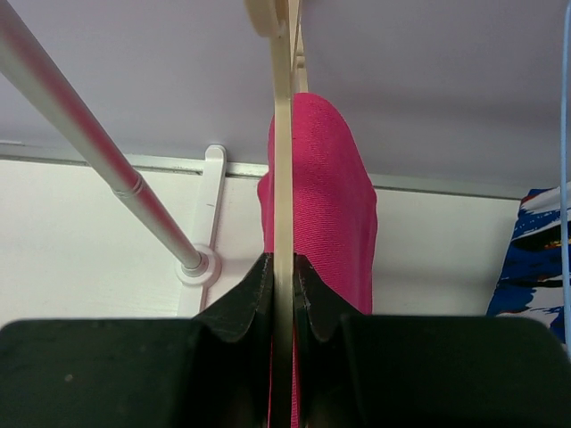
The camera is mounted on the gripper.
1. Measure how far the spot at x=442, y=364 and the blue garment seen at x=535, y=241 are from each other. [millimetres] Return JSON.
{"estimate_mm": 433}
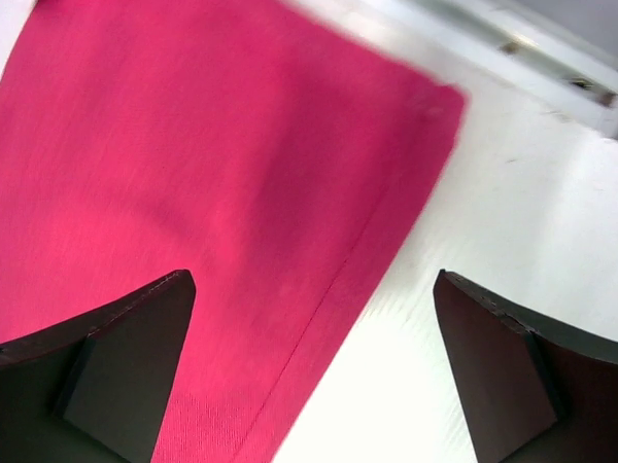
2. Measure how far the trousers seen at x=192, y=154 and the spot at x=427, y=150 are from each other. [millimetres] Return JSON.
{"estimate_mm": 118}
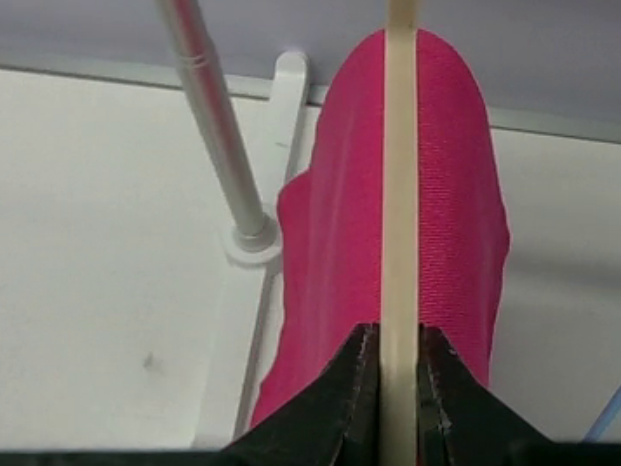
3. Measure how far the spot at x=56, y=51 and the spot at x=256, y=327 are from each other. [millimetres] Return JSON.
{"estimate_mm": 366}
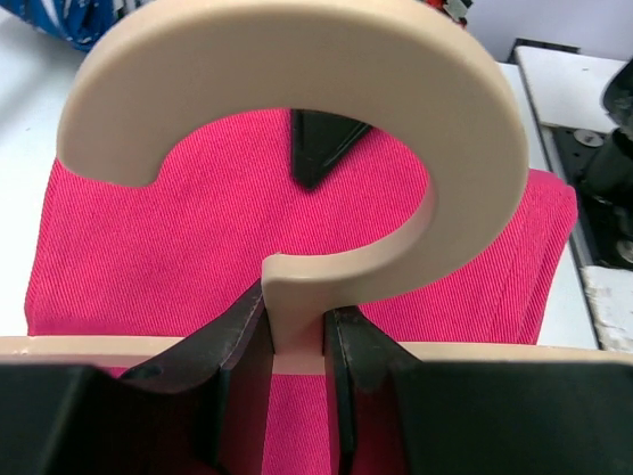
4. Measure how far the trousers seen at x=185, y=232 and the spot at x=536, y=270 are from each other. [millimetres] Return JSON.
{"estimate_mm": 164}
